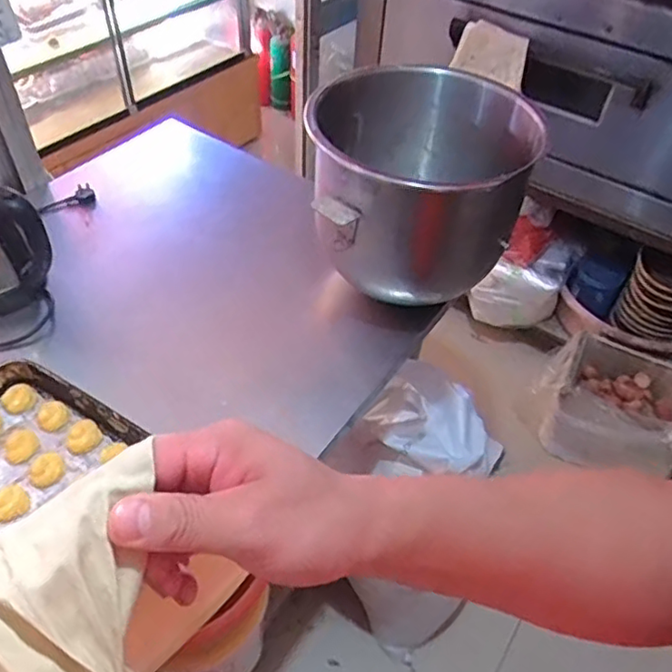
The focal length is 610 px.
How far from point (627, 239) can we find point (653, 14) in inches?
23.61

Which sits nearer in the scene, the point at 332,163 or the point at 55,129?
the point at 332,163

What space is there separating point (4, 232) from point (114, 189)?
1.150 ft

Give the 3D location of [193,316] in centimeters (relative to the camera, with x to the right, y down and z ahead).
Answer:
(-23.0, -3.2, 99.0)

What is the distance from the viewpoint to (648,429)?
1.603 metres

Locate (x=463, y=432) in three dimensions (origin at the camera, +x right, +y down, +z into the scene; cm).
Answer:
(23.8, 18.1, 114.1)

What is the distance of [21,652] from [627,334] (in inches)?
73.51

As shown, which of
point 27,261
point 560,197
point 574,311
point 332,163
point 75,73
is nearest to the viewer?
point 332,163

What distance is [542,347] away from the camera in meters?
2.119

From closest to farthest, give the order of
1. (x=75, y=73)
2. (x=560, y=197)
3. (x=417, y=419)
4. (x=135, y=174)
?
(x=417, y=419) < (x=135, y=174) < (x=560, y=197) < (x=75, y=73)

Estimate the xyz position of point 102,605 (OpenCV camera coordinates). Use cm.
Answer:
(-8.9, 10.3, 23.3)

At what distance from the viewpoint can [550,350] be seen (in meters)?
2.074

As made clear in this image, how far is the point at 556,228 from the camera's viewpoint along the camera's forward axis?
1.854 meters

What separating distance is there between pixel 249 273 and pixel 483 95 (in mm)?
469

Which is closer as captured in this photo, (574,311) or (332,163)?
(332,163)

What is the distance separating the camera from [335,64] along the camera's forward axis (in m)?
2.222

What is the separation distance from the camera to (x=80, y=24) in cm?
205.2

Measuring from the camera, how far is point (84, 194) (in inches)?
46.02

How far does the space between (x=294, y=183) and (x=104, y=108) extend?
1.287 meters

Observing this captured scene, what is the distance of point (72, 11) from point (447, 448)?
209.3cm

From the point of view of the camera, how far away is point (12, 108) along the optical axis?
3.545 ft

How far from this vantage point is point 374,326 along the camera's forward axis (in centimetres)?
100.3

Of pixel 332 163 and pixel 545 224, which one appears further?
pixel 545 224
